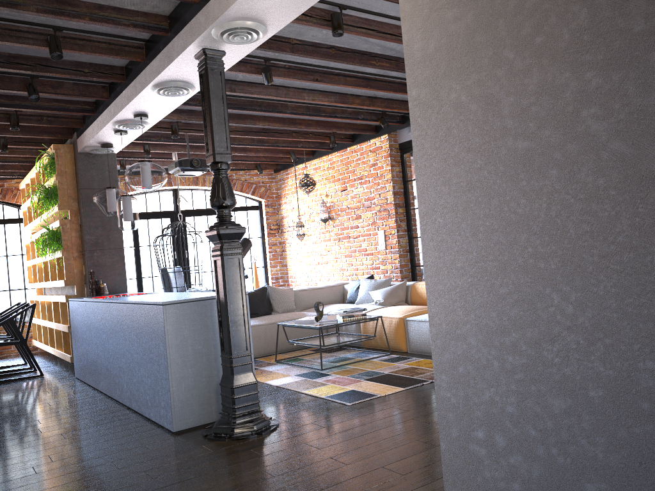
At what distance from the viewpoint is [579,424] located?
1.54 metres

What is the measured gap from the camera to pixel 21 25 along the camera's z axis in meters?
3.74

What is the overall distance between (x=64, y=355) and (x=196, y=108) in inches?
123

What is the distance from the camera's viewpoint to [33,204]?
769 centimetres

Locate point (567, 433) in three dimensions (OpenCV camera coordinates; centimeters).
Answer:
(67, 51, 158)

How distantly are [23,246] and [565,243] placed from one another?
46401 mm

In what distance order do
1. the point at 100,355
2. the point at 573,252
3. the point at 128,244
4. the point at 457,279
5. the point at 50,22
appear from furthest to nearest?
the point at 128,244 → the point at 100,355 → the point at 50,22 → the point at 457,279 → the point at 573,252

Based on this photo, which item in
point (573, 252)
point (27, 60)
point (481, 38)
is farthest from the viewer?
point (27, 60)

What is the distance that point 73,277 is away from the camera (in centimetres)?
620

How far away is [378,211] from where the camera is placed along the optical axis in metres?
7.67

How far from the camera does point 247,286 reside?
47.0 metres

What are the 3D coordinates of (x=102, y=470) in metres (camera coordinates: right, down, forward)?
(-1.20, 1.18, 3.03)

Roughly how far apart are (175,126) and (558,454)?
563cm

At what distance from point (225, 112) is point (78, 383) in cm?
353

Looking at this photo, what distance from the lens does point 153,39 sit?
4032 millimetres

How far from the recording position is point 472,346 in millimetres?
1833

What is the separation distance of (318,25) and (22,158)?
527 cm

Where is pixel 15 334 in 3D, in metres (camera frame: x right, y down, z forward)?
(-3.62, 0.98, 6.57)

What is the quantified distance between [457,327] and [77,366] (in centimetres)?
511

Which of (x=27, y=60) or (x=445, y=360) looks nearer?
(x=445, y=360)

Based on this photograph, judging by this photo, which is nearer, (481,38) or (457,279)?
(481,38)

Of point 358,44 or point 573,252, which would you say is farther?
point 358,44

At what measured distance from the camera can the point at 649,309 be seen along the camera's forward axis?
1374 millimetres
